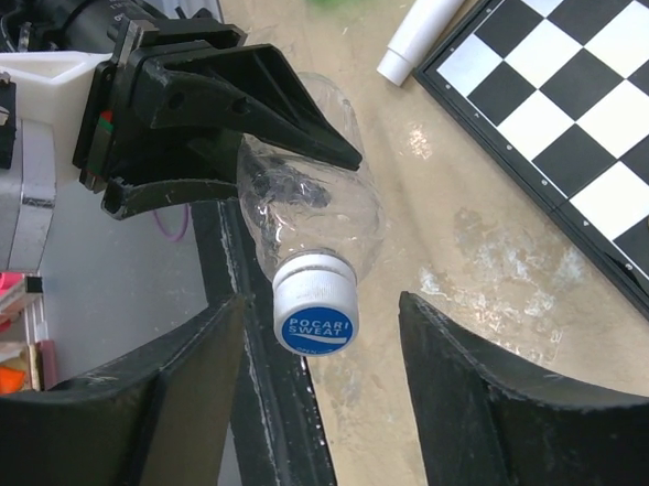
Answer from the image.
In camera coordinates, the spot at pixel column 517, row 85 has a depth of 30 cm.
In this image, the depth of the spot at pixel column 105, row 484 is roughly 6 cm.
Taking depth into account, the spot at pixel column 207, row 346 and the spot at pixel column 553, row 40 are 31 cm apart.
